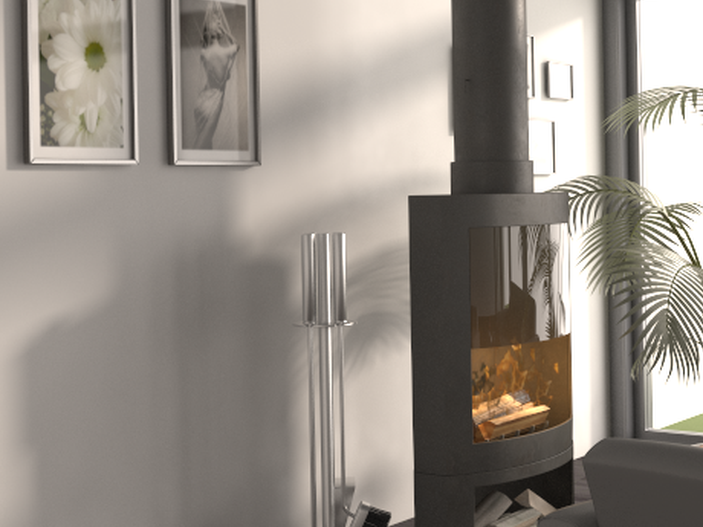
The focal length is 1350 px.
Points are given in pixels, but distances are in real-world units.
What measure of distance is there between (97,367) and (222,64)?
1050 millimetres

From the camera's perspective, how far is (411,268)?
4434 millimetres

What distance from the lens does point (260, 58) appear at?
4.54 metres

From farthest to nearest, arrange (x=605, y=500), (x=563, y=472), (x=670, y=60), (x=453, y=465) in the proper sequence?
(x=670, y=60), (x=563, y=472), (x=453, y=465), (x=605, y=500)

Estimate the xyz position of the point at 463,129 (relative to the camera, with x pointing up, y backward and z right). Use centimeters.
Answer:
(46, -461, 38)

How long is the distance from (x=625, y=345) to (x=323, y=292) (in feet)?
8.57

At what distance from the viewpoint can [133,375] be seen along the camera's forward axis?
4.14 m

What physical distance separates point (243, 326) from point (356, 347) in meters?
0.61

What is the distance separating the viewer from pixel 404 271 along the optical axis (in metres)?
5.19

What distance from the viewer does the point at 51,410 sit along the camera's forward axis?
3908 mm

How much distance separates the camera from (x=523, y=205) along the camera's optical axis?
4494 millimetres

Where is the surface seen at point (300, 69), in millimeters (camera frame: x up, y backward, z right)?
(674, -4703, -177)

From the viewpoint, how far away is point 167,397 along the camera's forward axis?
4249mm

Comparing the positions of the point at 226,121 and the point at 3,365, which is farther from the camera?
the point at 226,121

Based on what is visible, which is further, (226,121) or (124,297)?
(226,121)

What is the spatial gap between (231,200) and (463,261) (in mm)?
781

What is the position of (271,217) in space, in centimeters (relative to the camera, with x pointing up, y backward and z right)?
(16, -460, -27)

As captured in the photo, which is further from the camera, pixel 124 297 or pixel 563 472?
pixel 563 472

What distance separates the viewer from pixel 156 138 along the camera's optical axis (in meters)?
4.19

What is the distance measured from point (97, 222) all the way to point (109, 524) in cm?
88

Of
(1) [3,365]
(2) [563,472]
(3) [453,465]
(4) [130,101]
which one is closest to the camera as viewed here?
(1) [3,365]

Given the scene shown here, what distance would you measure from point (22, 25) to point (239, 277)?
3.70ft

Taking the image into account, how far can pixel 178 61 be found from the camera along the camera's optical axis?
4230mm
